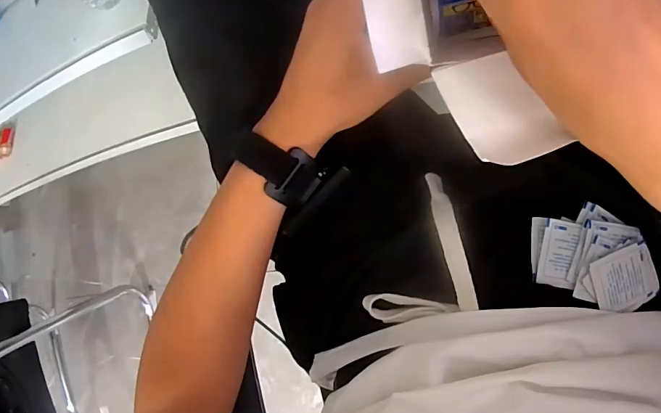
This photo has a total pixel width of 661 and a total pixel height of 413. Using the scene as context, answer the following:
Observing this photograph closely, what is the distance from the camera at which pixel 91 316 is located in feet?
4.185

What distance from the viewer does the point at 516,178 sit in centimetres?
30.5

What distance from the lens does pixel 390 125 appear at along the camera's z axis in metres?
0.349

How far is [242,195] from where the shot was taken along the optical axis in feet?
0.920

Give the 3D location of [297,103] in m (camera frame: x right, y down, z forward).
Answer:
(-0.022, -0.063, 0.271)

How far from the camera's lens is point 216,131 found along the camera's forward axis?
39.6 cm

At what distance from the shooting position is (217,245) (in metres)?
0.280

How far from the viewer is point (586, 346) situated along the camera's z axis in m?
0.257

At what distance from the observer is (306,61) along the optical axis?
10.36 inches

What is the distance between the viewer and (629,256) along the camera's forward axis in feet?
0.881
